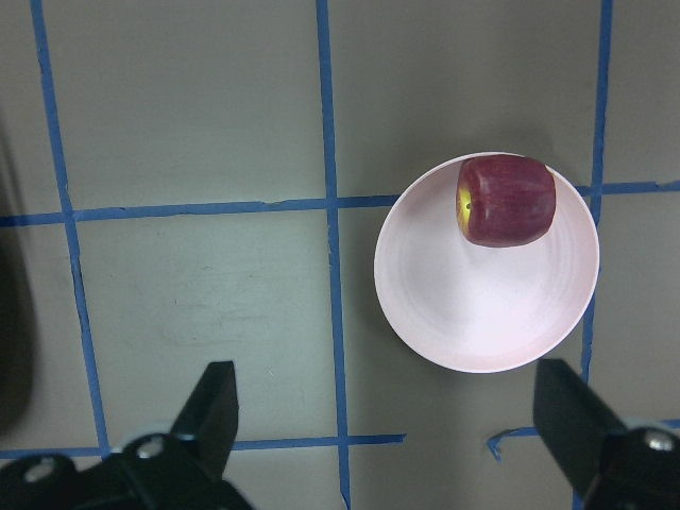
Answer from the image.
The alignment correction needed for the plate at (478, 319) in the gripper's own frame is 10.4 centimetres to the right and 8.7 centimetres down.
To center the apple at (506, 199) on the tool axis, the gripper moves 10.3 centimetres to the right and 3.3 centimetres up.
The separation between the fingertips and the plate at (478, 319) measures 33.0 centimetres.
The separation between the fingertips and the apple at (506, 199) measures 25.6 centimetres.
